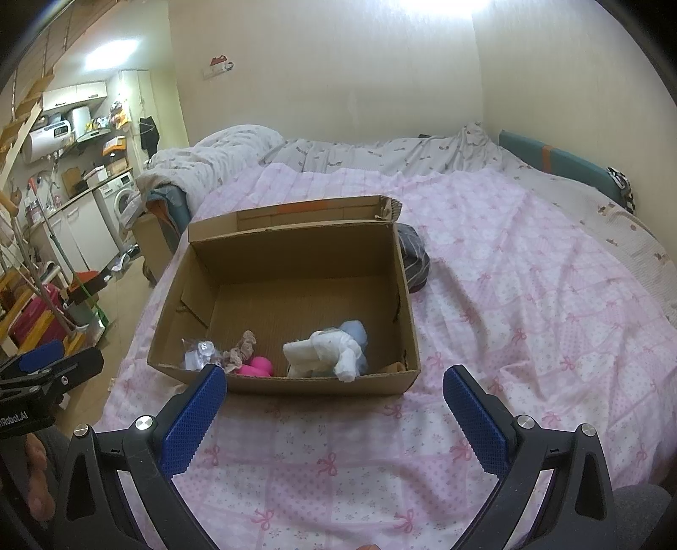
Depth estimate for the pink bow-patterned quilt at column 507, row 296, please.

13.5 in

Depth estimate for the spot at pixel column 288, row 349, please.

9.5 in

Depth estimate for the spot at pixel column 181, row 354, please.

11.5 in

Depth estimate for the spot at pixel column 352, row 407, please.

10.4 in

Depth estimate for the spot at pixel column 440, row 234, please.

20.5 in

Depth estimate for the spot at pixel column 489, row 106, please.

46.5 in

